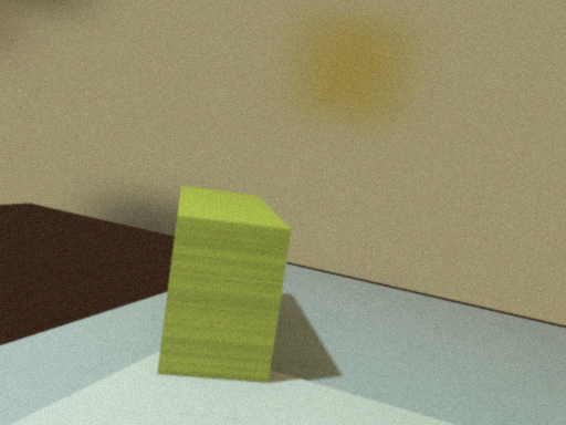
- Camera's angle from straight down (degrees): 83
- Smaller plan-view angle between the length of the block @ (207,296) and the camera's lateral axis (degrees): 81
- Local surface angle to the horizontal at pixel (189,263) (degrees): 90
